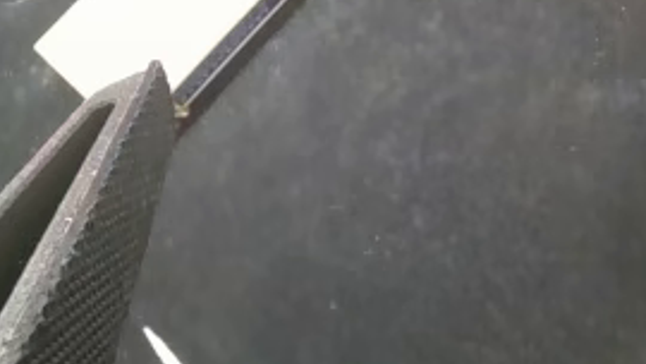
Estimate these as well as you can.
Question: What is the distance between the camera and point 544,281, in m? A rough figure will do. Format: JSON
Answer: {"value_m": 0.25}

Question: Compute the depth of point 360,123 in camera coordinates. Use m. A rough figure will do. Format: JSON
Answer: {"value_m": 0.28}

Question: Depth of point 58,70 from the viewer, in m? A rough figure will do. Format: JSON
Answer: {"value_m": 0.31}

